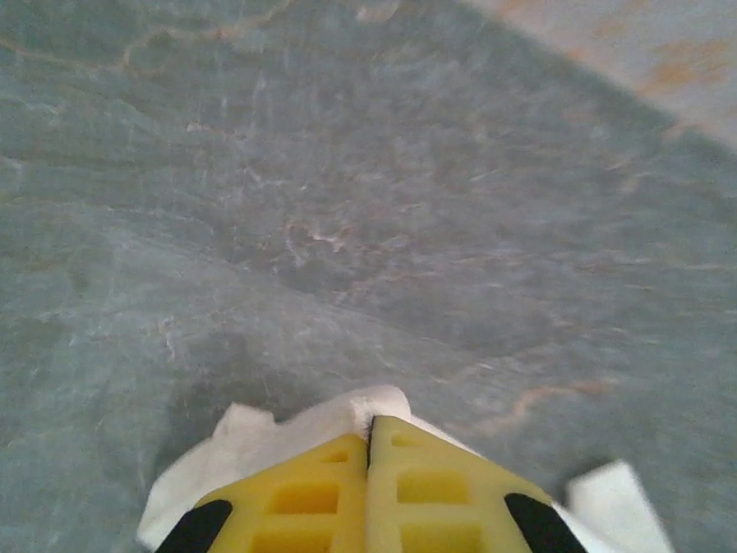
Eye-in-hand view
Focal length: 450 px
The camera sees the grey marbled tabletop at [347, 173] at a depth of 28.9 cm.
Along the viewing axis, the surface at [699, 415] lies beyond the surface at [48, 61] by 9.9 cm.
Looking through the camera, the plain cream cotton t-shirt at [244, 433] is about 23.5 cm away.
